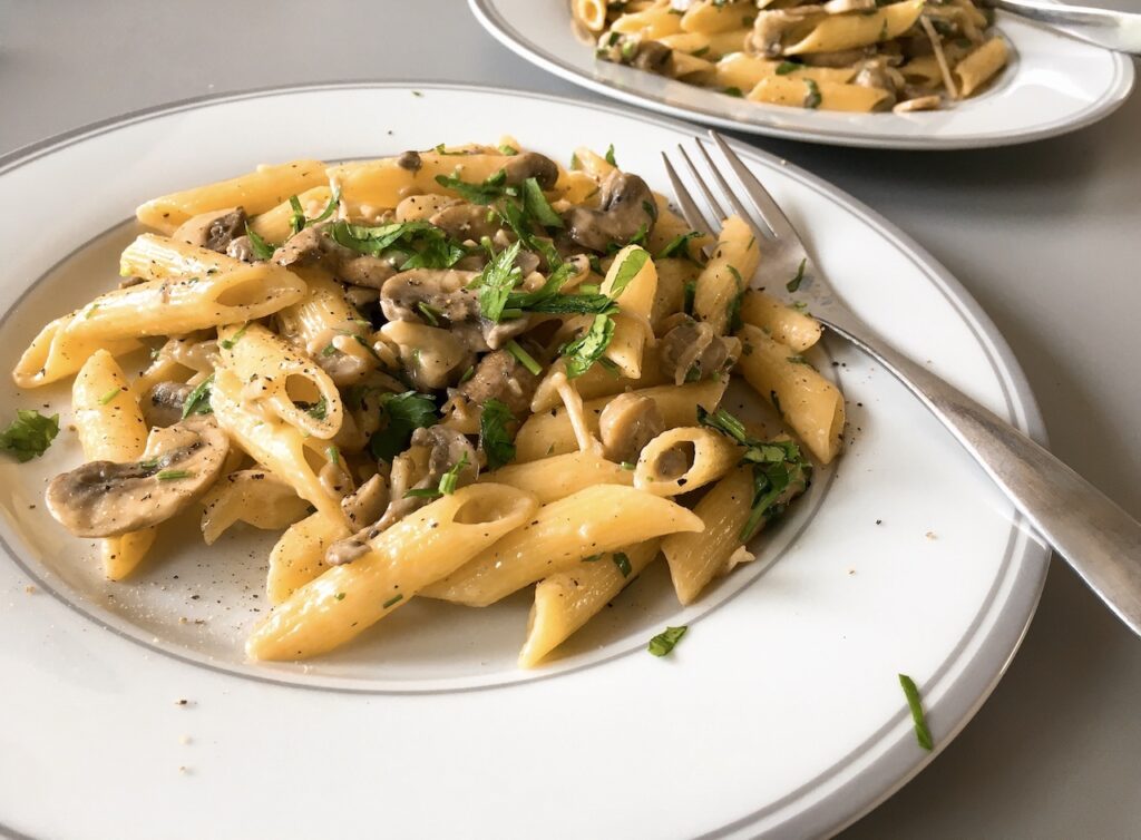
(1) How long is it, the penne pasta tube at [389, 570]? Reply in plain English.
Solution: In the real world, the longest dimension of the penne pasta tube at [389, 570] is about 5.4 cm.
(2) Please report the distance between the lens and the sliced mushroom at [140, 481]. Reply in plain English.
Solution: The distance from the camera to the sliced mushroom at [140, 481] is 28.0 cm.
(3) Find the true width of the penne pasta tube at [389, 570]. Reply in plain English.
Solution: Width-wise, the penne pasta tube at [389, 570] comes in at 1.2 cm.
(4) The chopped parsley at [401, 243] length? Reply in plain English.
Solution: The true length of the chopped parsley at [401, 243], not its pixel size, is 2.7 cm.
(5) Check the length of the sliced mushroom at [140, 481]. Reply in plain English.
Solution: At full length, the sliced mushroom at [140, 481] measures close to 3.3 cm.
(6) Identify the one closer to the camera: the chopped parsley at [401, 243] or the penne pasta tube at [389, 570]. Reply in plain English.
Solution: Weighing the chopped parsley at [401, 243] against the penne pasta tube at [389, 570] for camera distance, the nearer is the penne pasta tube.
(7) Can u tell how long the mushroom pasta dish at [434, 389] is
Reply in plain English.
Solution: The longest side of the mushroom pasta dish at [434, 389] is approximately 15.5 cm.
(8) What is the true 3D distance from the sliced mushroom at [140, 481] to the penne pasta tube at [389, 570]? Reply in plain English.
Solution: The distance of the sliced mushroom at [140, 481] from the penne pasta tube at [389, 570] is about 5.0 cm.
